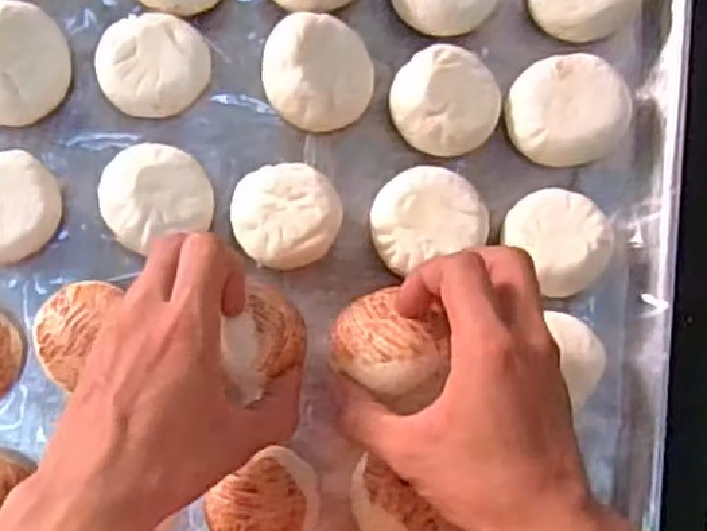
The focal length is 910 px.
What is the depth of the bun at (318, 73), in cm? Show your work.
Edge pixels: (317, 14), (317, 134)
Physical size ≈ 6.3 cm
Size in pixels = 134 - 14 = 120 px
Depth = focal length * physical size / size in pixels = 910 * 6.3 / 120 = 47.8 cm
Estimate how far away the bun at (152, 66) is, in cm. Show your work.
Edge pixels: (94, 66), (212, 66)
Physical size ≈ 6.1 cm
Size in pixels = 212 - 94 = 118 px
Depth = focal length * physical size / size in pixels = 910 * 6.1 / 118 = 47.0 cm
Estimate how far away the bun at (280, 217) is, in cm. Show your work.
Edge pixels: (229, 215), (344, 215)
Physical size ≈ 5.9 cm
Size in pixels = 344 - 229 = 115 px
Depth = focal length * physical size / size in pixels = 910 * 5.9 / 115 = 46.7 cm
